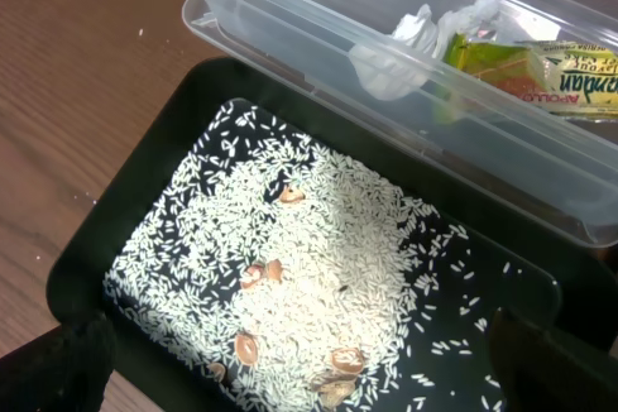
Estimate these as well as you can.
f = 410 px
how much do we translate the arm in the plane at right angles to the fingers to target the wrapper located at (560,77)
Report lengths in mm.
161 mm to the right, 22 mm up
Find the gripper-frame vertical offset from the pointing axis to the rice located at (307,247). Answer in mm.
77 mm down
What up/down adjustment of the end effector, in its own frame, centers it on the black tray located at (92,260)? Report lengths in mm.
86 mm down
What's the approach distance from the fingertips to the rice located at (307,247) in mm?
146 mm
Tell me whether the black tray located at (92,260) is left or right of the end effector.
Left
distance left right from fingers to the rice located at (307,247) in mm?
7 mm to the right
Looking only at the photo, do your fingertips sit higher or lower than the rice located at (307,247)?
Lower
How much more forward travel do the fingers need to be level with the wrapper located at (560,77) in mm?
183 mm
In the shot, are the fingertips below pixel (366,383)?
No
